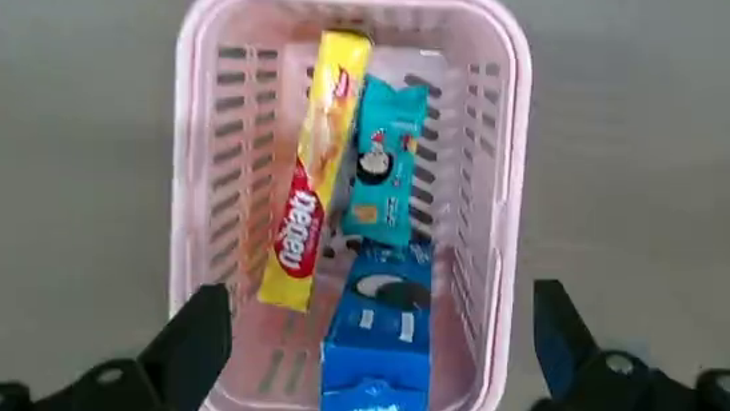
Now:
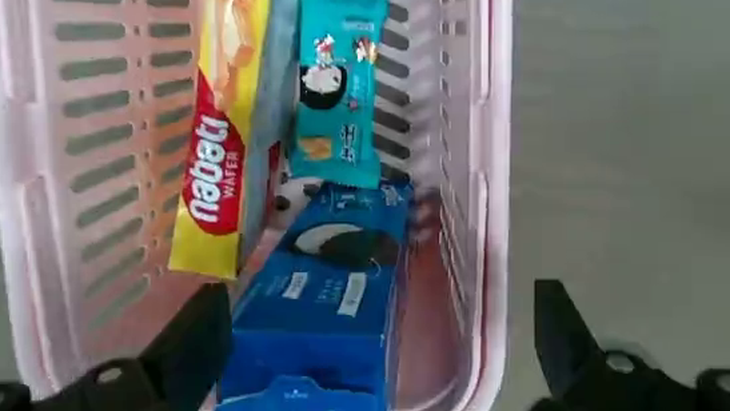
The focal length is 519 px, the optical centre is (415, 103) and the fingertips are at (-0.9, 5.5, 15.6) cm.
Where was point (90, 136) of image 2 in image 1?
[221, 203]
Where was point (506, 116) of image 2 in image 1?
[518, 213]
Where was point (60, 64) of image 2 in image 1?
[214, 154]
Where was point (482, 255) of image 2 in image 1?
[495, 306]
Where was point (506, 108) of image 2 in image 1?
[519, 207]
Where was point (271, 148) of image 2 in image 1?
[334, 213]
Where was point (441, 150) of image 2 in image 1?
[458, 220]
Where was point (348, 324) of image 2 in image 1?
[405, 346]
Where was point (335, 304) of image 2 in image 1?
[397, 332]
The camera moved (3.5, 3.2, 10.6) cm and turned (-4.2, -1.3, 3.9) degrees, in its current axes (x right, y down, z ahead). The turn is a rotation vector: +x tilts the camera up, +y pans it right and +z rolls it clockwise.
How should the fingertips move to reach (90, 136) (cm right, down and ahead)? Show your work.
Same point in image 1: (221, 203)
Lens distortion: small
Corrected for the turn = (221, 203) rotated by (4.2, 1.3, -3.9) degrees = (242, 176)
Shift in x = 242 - 90 = 152 px
Pixels from centre = 242 - 415 = -173 px
Depth = (focal length * move right - pixels from centre * move ahead) / shift = (519 * 3.5 - (-173) * 10.6) / 152 = (1816.5 - (-1833.8)) / 152 = 3650.3 / 152 = 24.0 cm
Right of the camera ≈ -15.2 cm
Down from the camera ≈ 1.5 cm
From the fingertips = (right, down, depth) - fingertips = (-15.2, 1.5, 24.0) - (-0.9, 5.5, 15.6) = (-14.3, -4.0, 8.4) cm
Would the fingertips close on that exact spot? no
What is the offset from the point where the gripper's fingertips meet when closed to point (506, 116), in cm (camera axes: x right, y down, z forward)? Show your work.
Same point in image 1: (518, 213)
Lens distortion: small
Corrected for the turn = (518, 213) rotated by (4.2, 1.3, -3.9) degrees = (535, 167)
Shift in y = 167 - 116 = 51 px
Pixels from centre = 167 - 103 = 64 px
Depth = (focal length * move down - pixels from centre * move ahead) / shift = (519 * 3.2 - 64 * 10.6) / 51 = (1660.8 - 678.4) / 51 = 982.4 / 51 = 19.3 cm
Right of the camera = (x - centre x) * depth / focal length = (506 - 415) * 19.3 / 519 = 3.4 cm
Down from the camera = (y - centre y) * depth / focal length = (116 - 103) * 19.3 / 519 = 0.5 cm
From the fingertips = (right, down, depth) - fingertips = (3.4, 0.5, 19.3) - (-0.9, 5.5, 15.6) = (4.3, -5.0, 3.7) cm
Would the fingertips close on that exact spot? no
